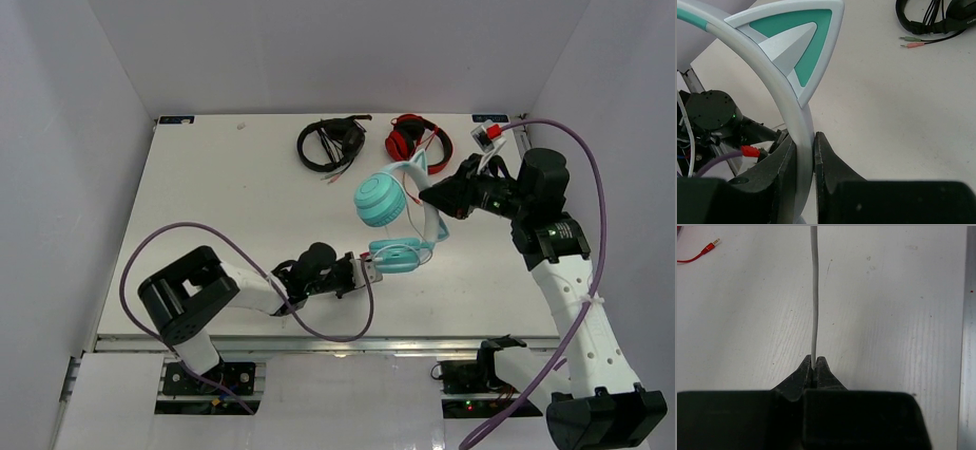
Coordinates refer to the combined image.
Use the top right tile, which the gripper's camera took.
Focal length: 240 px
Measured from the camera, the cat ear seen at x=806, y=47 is 10.6 cm away.
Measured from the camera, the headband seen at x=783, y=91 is 11.0 cm away.
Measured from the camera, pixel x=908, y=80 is 47.9 cm away.
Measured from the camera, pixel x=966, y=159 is 38.7 cm away.
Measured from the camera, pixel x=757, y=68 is 10.7 cm away.
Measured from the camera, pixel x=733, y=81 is 66.8 cm away.
